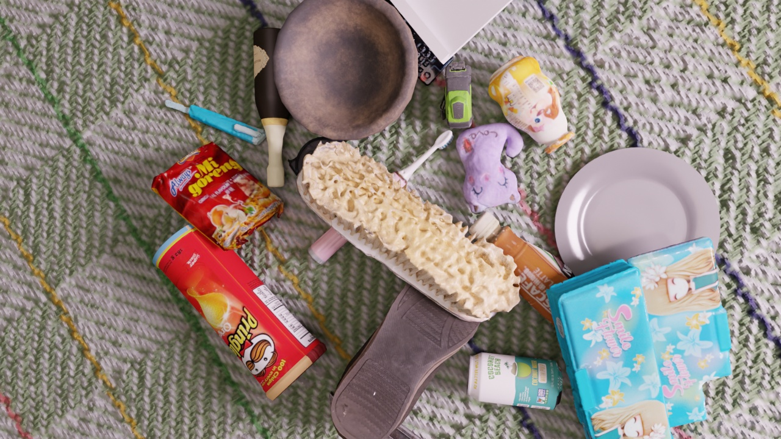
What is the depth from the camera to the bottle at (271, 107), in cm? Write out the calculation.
Opposite edges: (262, 27), (281, 187)
Real size across the view ≈ 19.3 cm
Apparent size = √((281 − 262)² + (187 − 27)²) = 161 px
Focal length ≈ 560 px
Distance from the camera = focal length × real size ÷ apparent size = 560 × 19.3 ÷ 161 = 67.1 cm
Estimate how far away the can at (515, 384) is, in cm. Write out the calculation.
Opposite edges: (469, 375), (563, 386)
Real size across the view ≈ 10.8 cm
Apparent size = √((563 − 469)² + (386 − 375)²) = 95 px
Distance from the camera = focal length × real size ÷ apparent size = 560 × 10.8 ÷ 95 = 63.7 cm
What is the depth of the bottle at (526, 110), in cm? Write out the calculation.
Opposite edges: (503, 64), (562, 145)
Real size across the view ≈ 11.2 cm
Apparent size = √((562 − 503)² + (145 − 64)²) = 100 px
Distance from the camera = focal length × real size ÷ apparent size = 560 × 11.2 ÷ 100 = 62.7 cm
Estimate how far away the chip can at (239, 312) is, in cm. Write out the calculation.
Opposite edges: (170, 236), (300, 374)
Real size across the view ≈ 22.4 cm
Apparent size = √((300 − 170)² + (374 − 236)²) = 190 px
Distance from the camera = focal length × real size ÷ apparent size = 560 × 22.4 ÷ 190 = 66.0 cm
